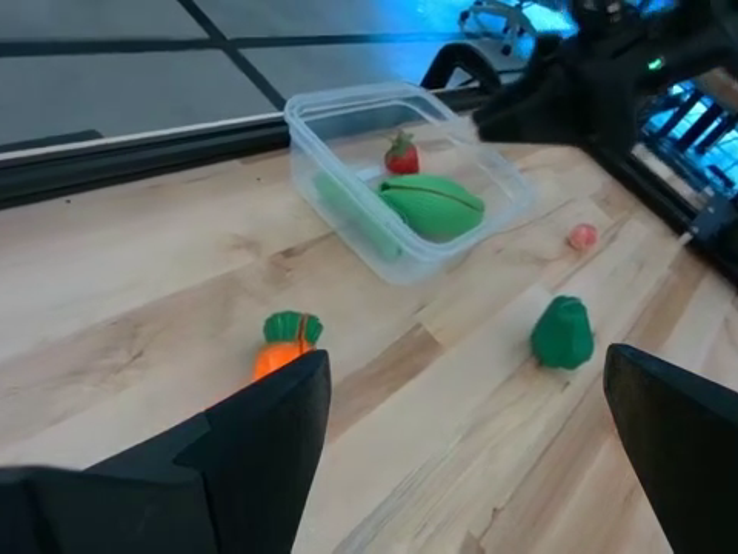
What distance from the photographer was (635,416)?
88 mm

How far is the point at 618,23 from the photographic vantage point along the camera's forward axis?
1.075 ft

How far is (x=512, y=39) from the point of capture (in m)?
3.487

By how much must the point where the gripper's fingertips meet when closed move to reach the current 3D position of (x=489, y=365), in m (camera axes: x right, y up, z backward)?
(0.072, -0.048, -0.267)

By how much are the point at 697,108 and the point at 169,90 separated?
2853 mm

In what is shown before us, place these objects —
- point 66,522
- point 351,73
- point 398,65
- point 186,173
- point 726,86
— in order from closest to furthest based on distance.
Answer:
1. point 66,522
2. point 186,173
3. point 726,86
4. point 351,73
5. point 398,65

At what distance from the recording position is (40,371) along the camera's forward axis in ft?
0.868

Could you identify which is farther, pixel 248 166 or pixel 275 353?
pixel 248 166

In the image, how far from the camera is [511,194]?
43.2 centimetres

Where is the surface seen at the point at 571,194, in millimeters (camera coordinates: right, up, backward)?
(254, 103, -604)

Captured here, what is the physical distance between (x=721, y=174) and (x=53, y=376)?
3667 millimetres

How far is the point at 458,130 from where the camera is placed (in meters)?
0.451

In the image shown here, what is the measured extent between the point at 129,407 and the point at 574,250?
17.41 inches

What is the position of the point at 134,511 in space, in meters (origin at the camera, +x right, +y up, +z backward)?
(-0.022, -0.022, -0.048)

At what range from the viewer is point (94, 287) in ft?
0.995

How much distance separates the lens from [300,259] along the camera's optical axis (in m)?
0.373

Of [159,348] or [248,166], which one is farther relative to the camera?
[248,166]

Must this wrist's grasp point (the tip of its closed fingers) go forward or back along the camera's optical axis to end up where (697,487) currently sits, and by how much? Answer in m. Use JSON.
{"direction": "back", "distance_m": 0.037}

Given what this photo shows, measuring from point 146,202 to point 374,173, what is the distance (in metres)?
0.198

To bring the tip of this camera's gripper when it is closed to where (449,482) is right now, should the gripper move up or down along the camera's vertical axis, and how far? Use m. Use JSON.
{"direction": "down", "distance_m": 0.107}

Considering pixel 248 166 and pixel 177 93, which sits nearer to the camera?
pixel 248 166

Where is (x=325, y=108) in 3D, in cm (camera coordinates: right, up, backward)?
(-3.4, 13.4, -40.4)

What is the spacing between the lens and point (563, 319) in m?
0.368

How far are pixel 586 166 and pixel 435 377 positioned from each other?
471 mm

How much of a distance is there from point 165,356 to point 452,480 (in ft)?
0.607

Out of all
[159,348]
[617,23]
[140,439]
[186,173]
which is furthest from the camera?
[186,173]

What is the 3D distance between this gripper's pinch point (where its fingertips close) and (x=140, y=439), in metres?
0.212
